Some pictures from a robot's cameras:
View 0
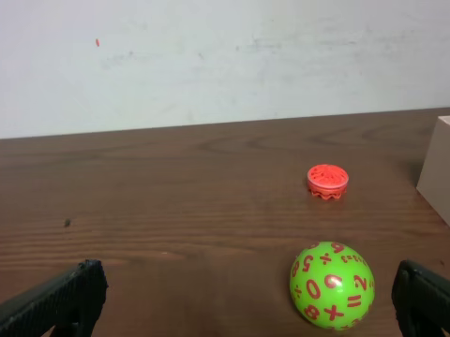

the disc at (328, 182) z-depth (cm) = 38
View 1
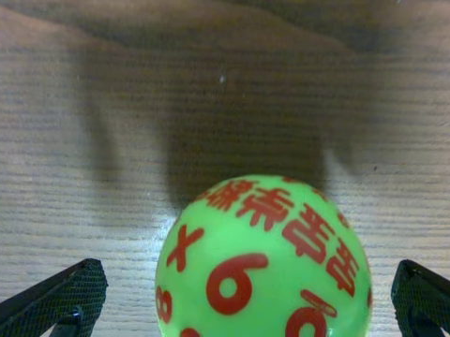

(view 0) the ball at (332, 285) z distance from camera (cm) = 21
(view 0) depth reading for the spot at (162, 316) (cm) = 27
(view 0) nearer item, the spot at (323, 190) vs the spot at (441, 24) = spot at (323, 190)
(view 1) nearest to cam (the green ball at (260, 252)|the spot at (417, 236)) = green ball at (260, 252)
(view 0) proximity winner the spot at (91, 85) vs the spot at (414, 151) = spot at (414, 151)
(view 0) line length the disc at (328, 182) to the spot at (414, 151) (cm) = 20
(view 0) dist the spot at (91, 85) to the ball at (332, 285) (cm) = 53
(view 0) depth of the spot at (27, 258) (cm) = 34
